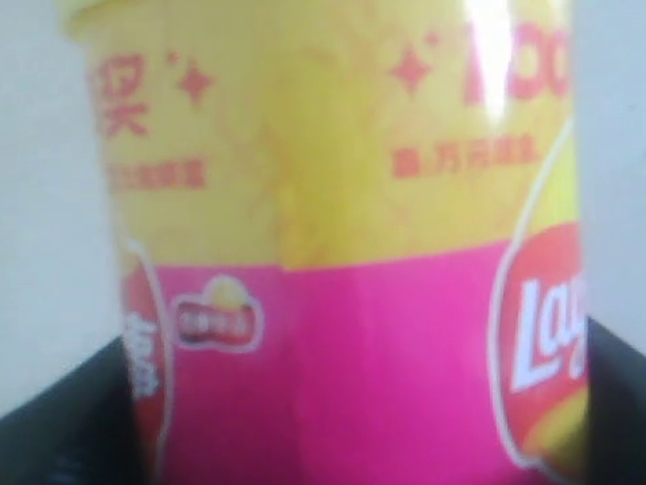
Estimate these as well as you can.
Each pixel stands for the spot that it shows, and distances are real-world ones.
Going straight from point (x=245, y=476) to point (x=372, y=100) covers 4 cm.
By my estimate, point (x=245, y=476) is 7 cm from the camera.
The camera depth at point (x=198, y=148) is 7 cm.
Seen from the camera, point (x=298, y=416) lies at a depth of 7 cm.
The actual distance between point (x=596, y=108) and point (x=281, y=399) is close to 15 cm.
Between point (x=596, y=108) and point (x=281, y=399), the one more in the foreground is point (x=281, y=399).
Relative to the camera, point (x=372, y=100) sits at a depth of 7 cm.
